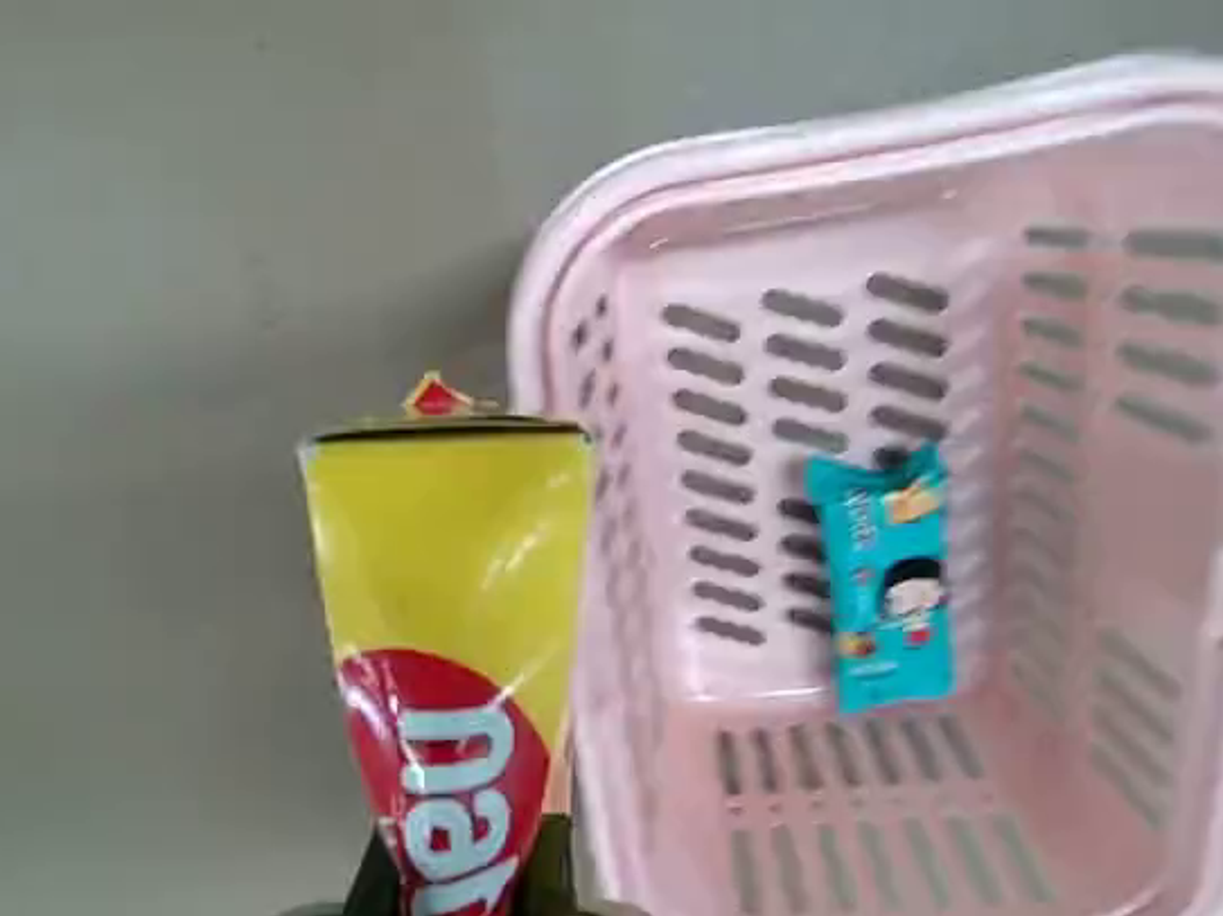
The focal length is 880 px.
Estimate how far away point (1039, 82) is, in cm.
20.0
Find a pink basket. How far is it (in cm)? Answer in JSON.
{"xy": [1002, 271], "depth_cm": 34.0}
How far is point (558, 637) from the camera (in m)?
0.112
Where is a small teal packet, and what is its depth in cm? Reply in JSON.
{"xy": [881, 517], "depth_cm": 35.1}
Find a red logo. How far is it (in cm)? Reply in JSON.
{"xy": [450, 754], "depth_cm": 11.1}
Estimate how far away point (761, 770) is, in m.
0.390
